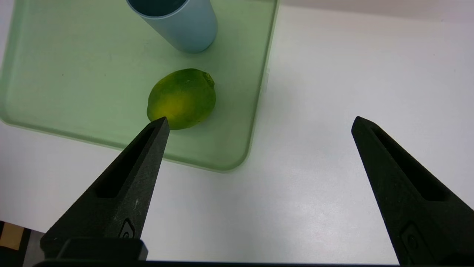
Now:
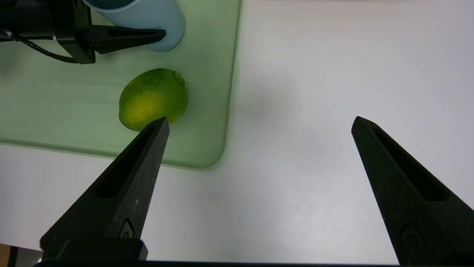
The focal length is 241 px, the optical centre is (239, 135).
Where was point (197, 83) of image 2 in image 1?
[226, 86]
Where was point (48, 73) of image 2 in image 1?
[83, 66]
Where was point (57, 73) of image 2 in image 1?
[91, 66]
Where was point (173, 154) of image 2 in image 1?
[197, 154]
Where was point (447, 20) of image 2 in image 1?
out of view
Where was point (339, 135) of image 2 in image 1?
hidden
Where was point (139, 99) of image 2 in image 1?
[170, 98]
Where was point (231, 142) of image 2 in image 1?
[255, 146]
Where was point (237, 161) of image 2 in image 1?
[260, 166]
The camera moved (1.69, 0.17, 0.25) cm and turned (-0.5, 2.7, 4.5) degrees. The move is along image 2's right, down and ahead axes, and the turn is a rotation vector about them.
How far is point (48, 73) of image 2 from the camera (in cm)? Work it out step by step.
Same point in image 1: (83, 66)
Lens distortion: small
Without the rotation = (83, 66) rotated by (0.5, -2.7, -4.5) degrees = (61, 75)
Parallax in x = 61 - 48 = 13 px
Pixels from centre = 61 - 239 = -178 px
Depth = (focal length * move right - pixels from centre * move ahead) / parallax = (241 * 1.69 - (-178) * 0.25) / 13 = (407.29 - (-44.5)) / 13 = 451.79 / 13 = 34.8 cm
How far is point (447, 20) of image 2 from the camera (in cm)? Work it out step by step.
Same point in image 1: out of view, so can't triangulate
Depth by eye: about 28.3 cm
